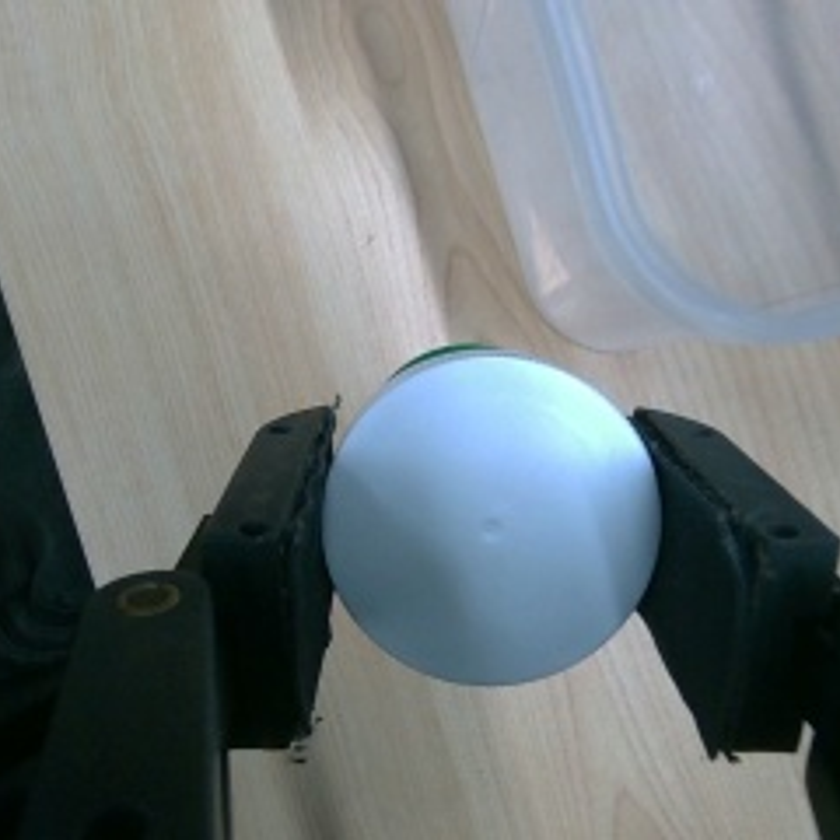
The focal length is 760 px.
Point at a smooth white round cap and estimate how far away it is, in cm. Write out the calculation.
Position in the image: (488, 516)
Endpoints: (491, 351), (491, 684)
Span in the image = 684 - 351 = 333 px
Actual span ≈ 3.9 cm
Distance = focal length * actual span / span in the image = 760 * 3.9 / 333 = 8.9 cm
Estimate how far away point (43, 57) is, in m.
0.227
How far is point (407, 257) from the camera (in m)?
0.231
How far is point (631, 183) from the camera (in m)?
0.233
